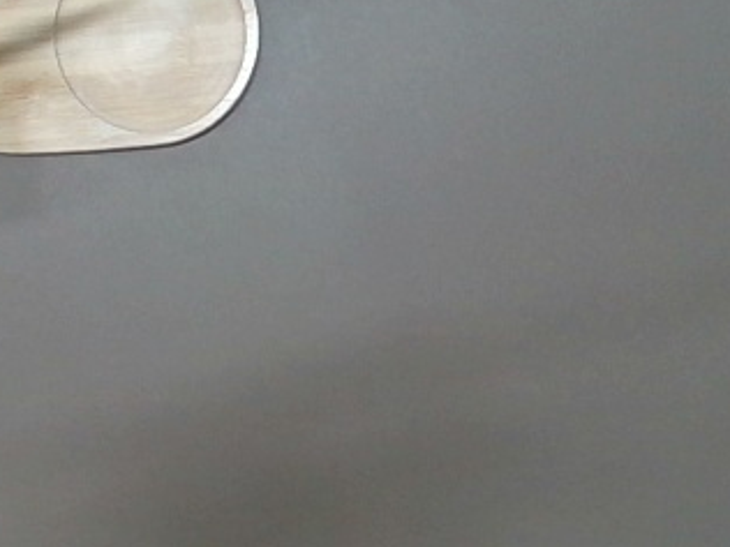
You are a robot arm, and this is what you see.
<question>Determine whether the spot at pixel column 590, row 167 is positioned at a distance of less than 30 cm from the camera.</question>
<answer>no</answer>
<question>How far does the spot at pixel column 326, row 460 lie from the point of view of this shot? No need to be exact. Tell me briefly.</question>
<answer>58 cm, roughly.</answer>
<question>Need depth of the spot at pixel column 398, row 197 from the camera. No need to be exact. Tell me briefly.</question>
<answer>About 57 cm from the camera.</answer>
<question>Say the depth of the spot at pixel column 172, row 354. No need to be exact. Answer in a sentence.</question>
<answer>I'd say 57 cm.</answer>
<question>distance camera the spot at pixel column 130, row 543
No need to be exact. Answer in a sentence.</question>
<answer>The spot at pixel column 130, row 543 sits about 58 cm away.</answer>
